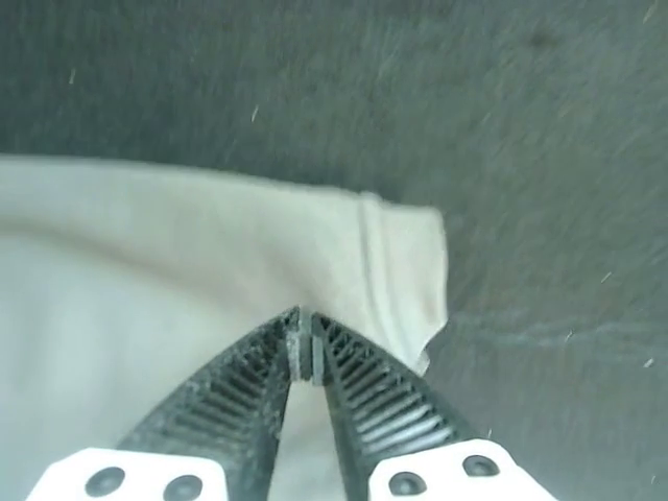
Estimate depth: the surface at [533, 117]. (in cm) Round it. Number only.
17
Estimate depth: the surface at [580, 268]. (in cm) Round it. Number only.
17
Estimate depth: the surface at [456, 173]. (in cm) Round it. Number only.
17
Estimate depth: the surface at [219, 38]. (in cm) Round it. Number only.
15
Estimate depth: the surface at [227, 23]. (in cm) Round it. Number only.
15
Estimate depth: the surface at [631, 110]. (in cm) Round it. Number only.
17
